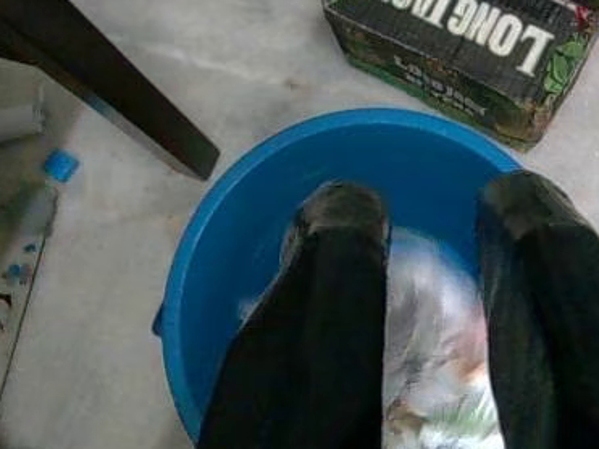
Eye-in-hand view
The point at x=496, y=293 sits 8.2 cm from the camera.
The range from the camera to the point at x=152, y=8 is 76.7 cm.
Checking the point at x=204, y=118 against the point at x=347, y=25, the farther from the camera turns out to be the point at x=204, y=118.
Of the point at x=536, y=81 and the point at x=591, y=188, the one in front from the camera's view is the point at x=536, y=81.
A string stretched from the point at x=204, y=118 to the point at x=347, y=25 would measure 21.7 cm.
